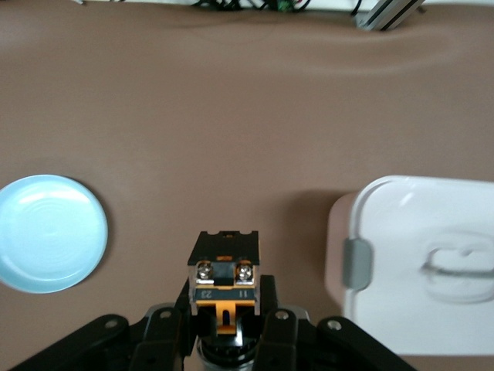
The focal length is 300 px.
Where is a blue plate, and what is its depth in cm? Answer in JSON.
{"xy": [54, 227], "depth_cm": 47.4}
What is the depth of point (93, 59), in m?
0.491
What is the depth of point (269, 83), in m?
0.528
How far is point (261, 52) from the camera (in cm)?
52.7
